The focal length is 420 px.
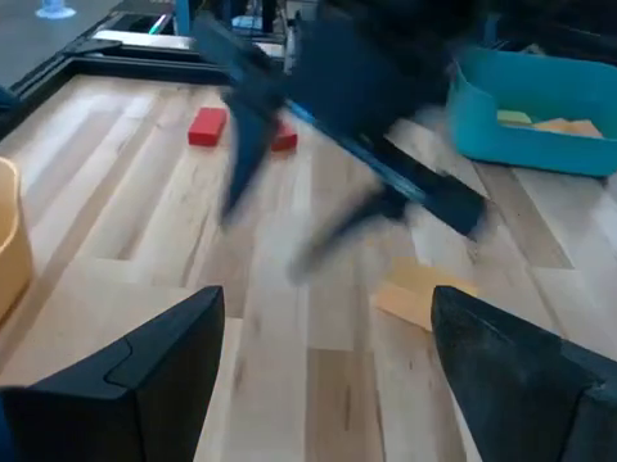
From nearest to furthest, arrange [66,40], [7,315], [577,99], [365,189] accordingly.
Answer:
[7,315] → [365,189] → [577,99] → [66,40]

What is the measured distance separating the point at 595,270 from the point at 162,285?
344 millimetres

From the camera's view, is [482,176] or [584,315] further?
[482,176]

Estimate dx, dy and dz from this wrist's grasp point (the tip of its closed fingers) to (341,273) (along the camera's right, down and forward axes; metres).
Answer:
(0.018, 0.013, 0.208)

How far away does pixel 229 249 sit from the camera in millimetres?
327

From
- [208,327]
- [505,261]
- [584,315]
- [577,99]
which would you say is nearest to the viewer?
[208,327]

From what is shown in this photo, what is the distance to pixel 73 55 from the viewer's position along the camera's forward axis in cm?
54.3

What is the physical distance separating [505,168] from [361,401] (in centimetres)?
32.6

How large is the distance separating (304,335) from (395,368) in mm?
61

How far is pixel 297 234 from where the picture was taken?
1.140ft

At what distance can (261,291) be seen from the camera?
0.297 metres

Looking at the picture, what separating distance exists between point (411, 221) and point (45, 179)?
1.099 ft

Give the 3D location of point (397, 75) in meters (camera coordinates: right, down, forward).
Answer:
(0.031, -0.055, 0.148)

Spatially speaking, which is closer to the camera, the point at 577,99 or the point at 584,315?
the point at 584,315

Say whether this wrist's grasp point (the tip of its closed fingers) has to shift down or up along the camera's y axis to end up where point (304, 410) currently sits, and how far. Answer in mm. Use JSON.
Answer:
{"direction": "down", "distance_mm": 82}

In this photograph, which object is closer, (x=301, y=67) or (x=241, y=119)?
(x=301, y=67)

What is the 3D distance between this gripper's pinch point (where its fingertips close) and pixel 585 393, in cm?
6.0

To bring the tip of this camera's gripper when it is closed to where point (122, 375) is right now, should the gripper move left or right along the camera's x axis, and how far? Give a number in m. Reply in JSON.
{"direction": "left", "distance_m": 0.034}

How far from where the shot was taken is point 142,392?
0.059m

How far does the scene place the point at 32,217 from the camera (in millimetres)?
333

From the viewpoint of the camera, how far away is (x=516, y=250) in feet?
1.169

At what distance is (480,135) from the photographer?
438mm

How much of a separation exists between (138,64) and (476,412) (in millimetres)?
588

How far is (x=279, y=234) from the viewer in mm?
345

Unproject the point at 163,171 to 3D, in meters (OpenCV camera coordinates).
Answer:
(-0.140, -0.058, 0.398)

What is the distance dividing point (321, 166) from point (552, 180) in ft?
0.801

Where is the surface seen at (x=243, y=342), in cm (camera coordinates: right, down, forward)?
(-4.2, 7.1, 26.5)
